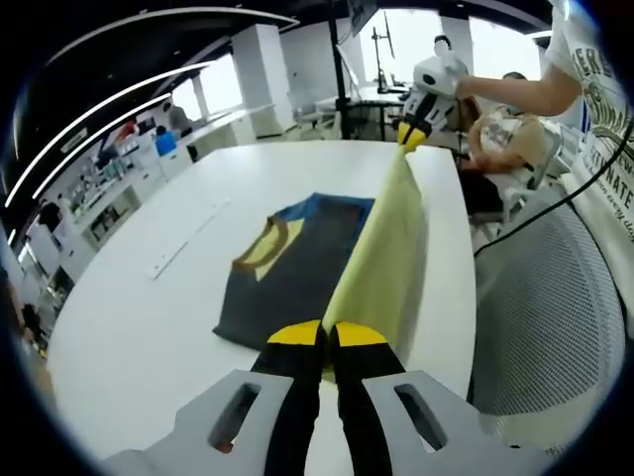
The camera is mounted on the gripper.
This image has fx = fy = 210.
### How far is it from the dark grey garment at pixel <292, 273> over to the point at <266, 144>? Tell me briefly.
773 mm or so.

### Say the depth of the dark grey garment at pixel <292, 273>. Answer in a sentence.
The camera is 310 mm from the dark grey garment at pixel <292, 273>.

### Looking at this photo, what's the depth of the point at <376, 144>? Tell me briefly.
679 mm from the camera.

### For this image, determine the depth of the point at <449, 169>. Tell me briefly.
Depth: 497 mm.

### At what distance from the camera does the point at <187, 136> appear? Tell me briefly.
About 2556 mm from the camera.

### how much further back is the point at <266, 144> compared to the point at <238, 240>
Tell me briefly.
Roughly 483 mm farther from the camera.

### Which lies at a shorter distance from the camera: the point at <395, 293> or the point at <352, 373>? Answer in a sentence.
It looks like the point at <352, 373> is nearer.

